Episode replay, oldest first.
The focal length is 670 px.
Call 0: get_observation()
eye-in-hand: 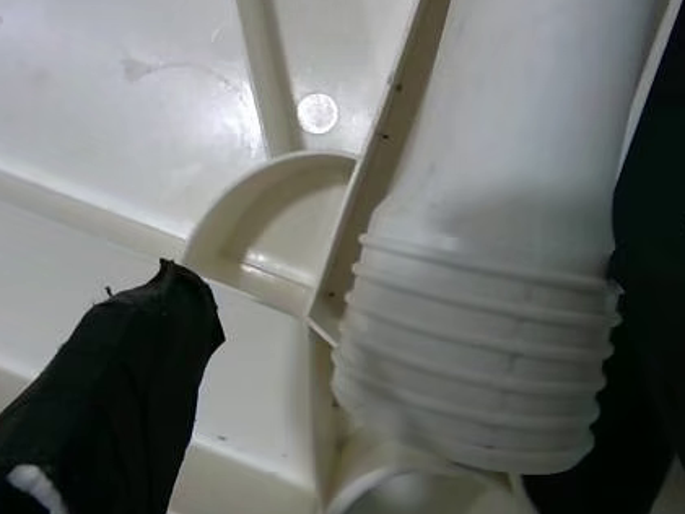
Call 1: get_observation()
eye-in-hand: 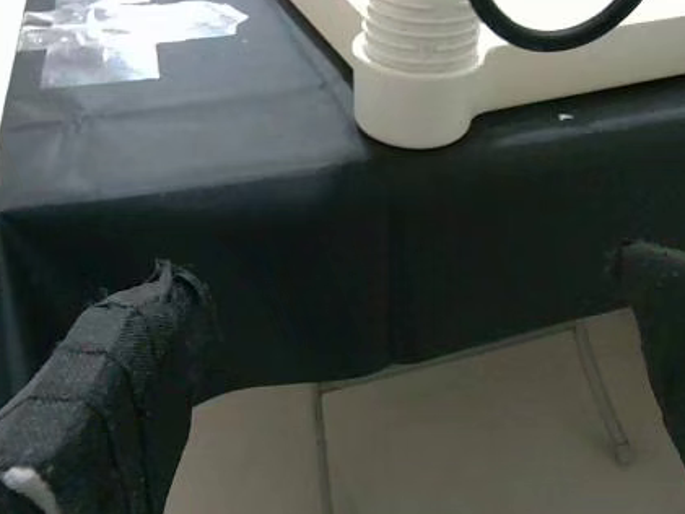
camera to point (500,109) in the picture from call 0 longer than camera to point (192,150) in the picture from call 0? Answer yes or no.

No.

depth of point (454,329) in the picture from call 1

Approximately 12.3 in.

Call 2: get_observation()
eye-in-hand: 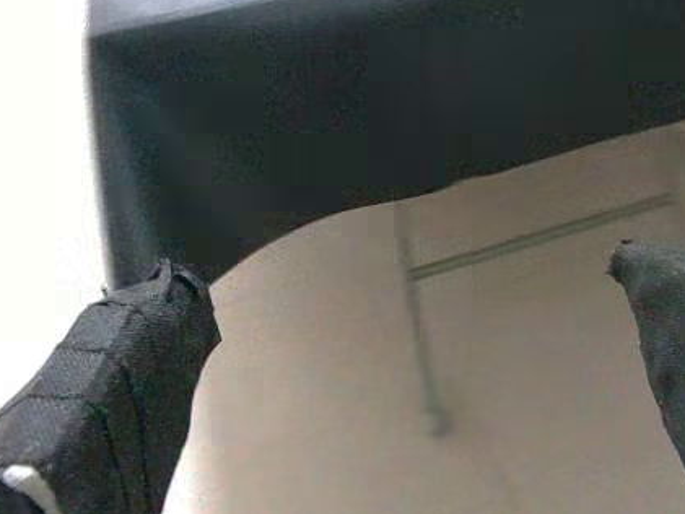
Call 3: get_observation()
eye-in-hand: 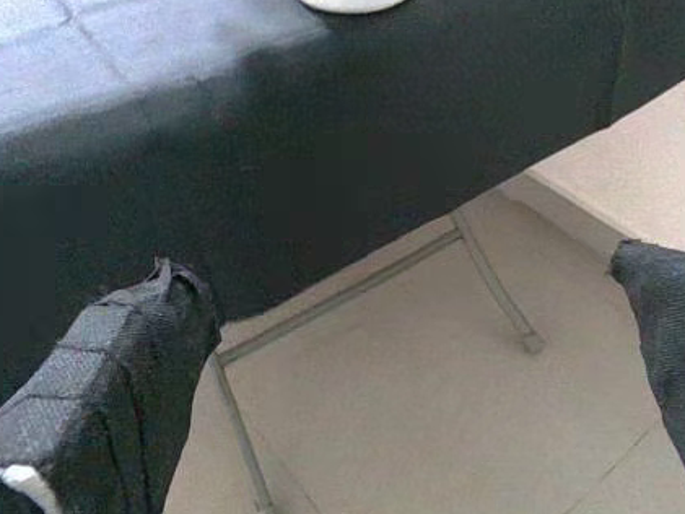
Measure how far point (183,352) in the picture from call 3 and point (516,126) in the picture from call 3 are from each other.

Approximately 10.3 in.

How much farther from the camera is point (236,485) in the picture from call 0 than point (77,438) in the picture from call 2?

4.6 in.

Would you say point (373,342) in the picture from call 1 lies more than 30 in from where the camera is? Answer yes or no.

No.

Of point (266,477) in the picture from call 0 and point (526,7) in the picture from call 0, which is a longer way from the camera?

Point (266,477) in the picture from call 0.

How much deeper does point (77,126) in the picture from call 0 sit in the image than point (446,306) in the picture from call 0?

Approximately 2.4 in.

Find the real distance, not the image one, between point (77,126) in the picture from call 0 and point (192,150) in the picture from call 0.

Approximately 1.2 in.

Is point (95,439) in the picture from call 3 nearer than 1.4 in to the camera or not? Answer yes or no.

No.

